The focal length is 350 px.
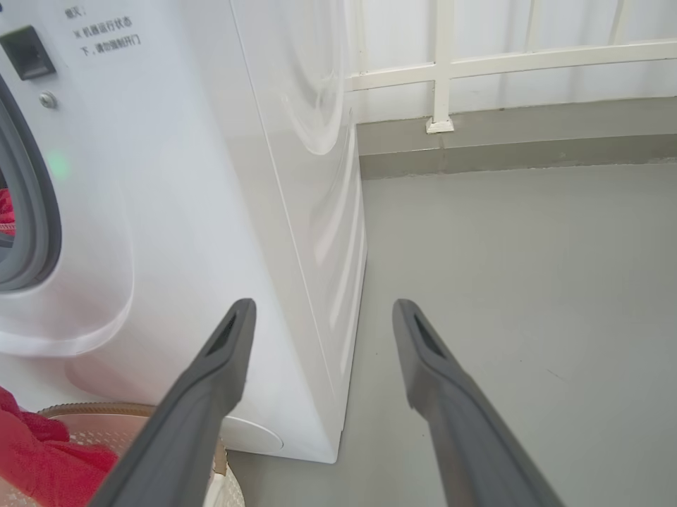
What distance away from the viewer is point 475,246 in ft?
2.473

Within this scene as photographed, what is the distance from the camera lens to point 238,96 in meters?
0.177

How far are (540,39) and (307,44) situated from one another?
0.998 m

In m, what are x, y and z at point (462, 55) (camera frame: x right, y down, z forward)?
(0.359, -0.577, 1.075)

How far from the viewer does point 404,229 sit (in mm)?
836

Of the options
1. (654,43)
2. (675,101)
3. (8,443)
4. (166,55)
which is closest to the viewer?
(166,55)

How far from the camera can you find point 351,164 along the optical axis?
0.571 m

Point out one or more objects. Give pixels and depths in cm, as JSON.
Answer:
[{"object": "white barred railing", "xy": [439, 67], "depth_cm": 100.4}, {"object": "big white front-loading washing machine", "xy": [285, 211], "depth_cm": 24.4}, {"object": "smooth grey floor", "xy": [567, 296], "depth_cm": 61.5}]

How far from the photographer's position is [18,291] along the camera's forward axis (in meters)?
0.298

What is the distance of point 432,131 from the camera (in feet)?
3.549

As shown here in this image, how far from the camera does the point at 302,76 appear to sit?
0.971 feet

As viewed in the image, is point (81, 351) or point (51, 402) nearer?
point (81, 351)

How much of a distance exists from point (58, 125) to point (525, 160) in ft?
3.412

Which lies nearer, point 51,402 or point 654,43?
point 51,402

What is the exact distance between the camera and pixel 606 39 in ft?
3.221

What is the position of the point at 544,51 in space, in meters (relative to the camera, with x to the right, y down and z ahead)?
(0.548, -0.539, 0.983)

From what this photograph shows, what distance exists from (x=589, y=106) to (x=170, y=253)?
1.303m

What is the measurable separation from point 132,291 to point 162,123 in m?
0.138
